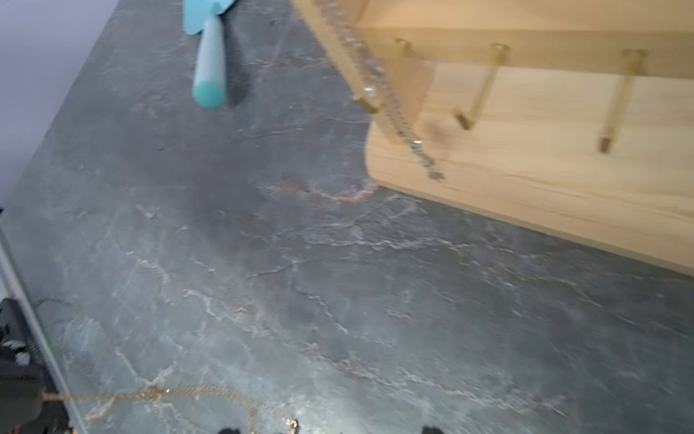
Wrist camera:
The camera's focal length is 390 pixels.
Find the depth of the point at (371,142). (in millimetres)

approximately 250 millimetres

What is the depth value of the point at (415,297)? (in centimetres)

approximately 21.9 centimetres

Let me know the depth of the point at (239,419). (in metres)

approximately 0.246 metres

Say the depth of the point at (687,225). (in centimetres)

approximately 16.6 centimetres

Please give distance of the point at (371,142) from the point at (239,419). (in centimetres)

approximately 18.5 centimetres

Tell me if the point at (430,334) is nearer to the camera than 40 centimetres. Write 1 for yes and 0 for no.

1

